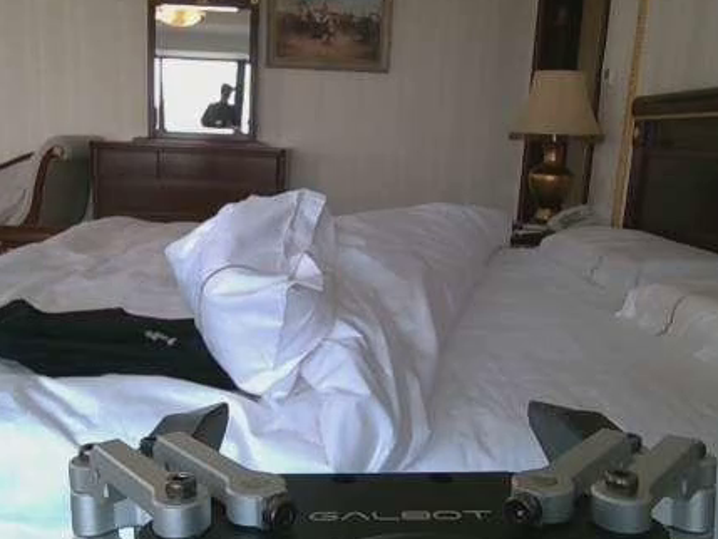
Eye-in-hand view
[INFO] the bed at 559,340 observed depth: 1.42 metres
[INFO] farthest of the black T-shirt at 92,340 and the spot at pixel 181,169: the spot at pixel 181,169
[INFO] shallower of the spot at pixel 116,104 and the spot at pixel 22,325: the spot at pixel 22,325
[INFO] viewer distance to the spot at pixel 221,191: 3.90 metres
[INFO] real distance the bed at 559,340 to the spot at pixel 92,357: 0.94 metres
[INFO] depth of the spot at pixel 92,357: 0.99 metres
